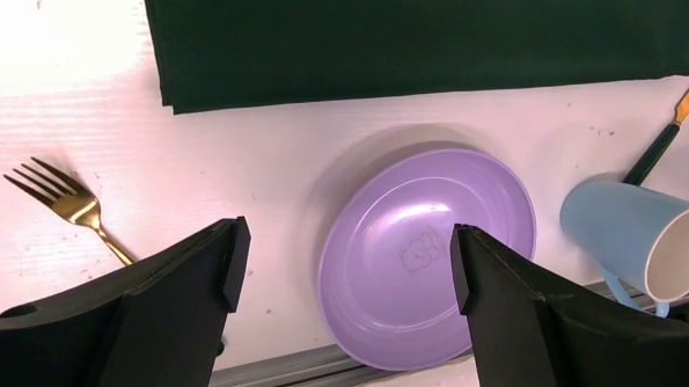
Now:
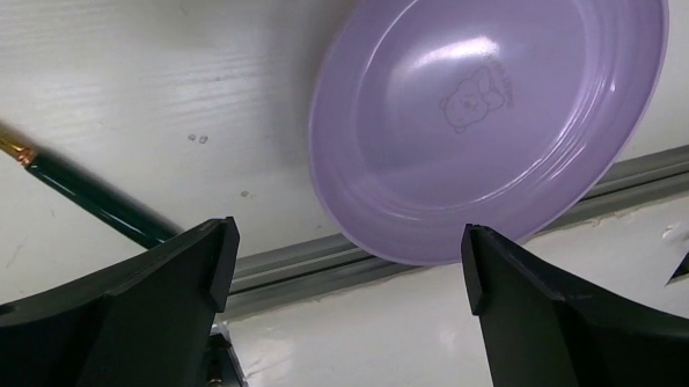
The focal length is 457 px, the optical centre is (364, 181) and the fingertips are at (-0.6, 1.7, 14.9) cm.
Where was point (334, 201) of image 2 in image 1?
[330, 317]
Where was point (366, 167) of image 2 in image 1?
[352, 296]
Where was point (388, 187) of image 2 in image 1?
[366, 311]
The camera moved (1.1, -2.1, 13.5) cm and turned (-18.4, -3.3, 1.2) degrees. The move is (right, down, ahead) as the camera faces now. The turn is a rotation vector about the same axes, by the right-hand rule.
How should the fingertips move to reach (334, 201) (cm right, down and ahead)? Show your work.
Match in image 1: (330, 317)
Lens distortion: small
With the camera's turn undone = (330, 317) rotated by (18.4, 3.3, -1.2) degrees = (359, 167)
Disparity in y = 167 - 201 = -34 px
Pixels from centre = 167 - 181 = -14 px
Depth = (focal length * move down - pixels from centre * move ahead) / disparity = (457 * (-2.1) - (-14) * 13.5) / (-34) = (-959.7 - (-189)) / (-34) = -770.7 / (-34) = 22.7 cm
Right of the camera = (x - centre x) * depth / focal length = (334 - 364) * 22.7 / 457 = -1.5 cm
Down from the camera = (y - centre y) * depth / focal length = (201 - 181) * 22.7 / 457 = 1.0 cm
From the fingertips = (right, down, depth) - fingertips = (-1.5, 1.0, 22.7) - (-0.6, 1.7, 14.9) = (-0.9, -0.7, 7.8) cm
Between the fingers? no
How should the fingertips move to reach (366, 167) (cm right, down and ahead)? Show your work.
Match in image 1: (352, 296)
Lens distortion: small
With the camera's turn undone = (352, 296) rotated by (18.4, 3.3, -1.2) degrees = (379, 147)
Disparity in y = 147 - 167 = -20 px
Pixels from centre = 147 - 181 = -34 px
Depth = (focal length * move down - pixels from centre * move ahead) / disparity = (457 * (-2.1) - (-34) * 13.5) / (-20) = (-959.7 - (-459)) / (-20) = -500.7 / (-20) = 25.0 cm
Right of the camera = (x - centre x) * depth / focal length = (366 - 364) * 25.0 / 457 = 0.1 cm
Down from the camera = (y - centre y) * depth / focal length = (167 - 181) * 25.0 / 457 = -0.8 cm
From the fingertips = (right, down, depth) - fingertips = (0.1, -0.8, 25.0) - (-0.6, 1.7, 14.9) = (0.7, -2.5, 10.1) cm
Between the fingers? no
